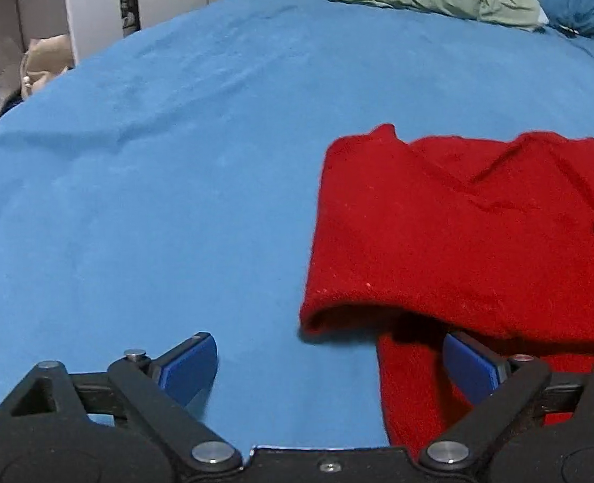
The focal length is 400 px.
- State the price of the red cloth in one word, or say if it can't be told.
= Unknown
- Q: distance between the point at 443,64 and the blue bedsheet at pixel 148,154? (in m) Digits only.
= 0.419
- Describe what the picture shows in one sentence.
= A gripper with two blue-padded fingers is held over a blue sheet with a folded red cloth lying on it.
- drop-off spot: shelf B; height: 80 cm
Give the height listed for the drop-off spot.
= The height listed for the drop-off spot is 80 cm.
